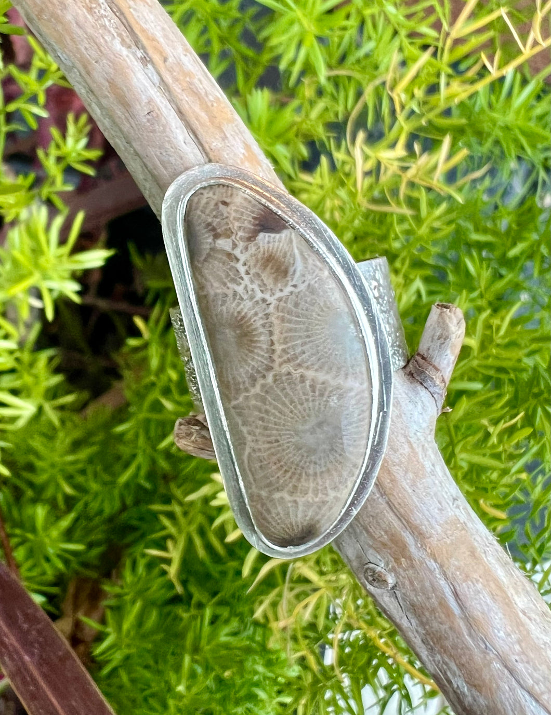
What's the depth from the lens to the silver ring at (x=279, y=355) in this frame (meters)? 0.065 meters
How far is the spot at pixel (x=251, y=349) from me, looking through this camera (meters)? 0.066 meters
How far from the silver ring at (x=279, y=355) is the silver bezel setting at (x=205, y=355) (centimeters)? 0.7 centimeters
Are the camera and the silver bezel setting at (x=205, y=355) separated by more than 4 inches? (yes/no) no
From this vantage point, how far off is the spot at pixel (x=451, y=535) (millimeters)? 70 millimeters
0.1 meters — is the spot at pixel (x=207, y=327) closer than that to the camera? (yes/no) yes
